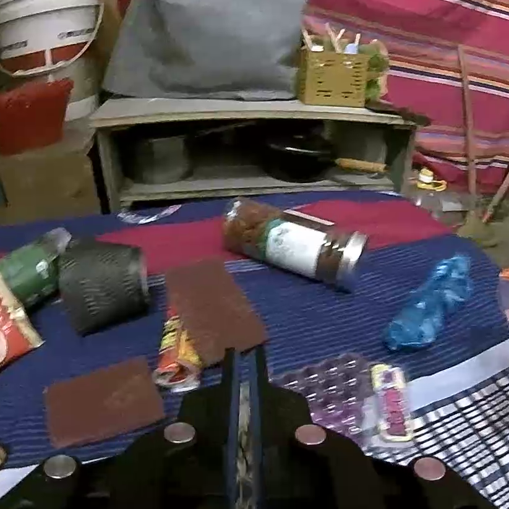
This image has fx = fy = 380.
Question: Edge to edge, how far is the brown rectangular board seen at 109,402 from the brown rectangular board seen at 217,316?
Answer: 3.5 centimetres

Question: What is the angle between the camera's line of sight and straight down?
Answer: 56 degrees

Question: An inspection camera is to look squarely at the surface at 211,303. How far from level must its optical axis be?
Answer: 83 degrees

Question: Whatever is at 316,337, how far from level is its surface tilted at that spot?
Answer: 0 degrees

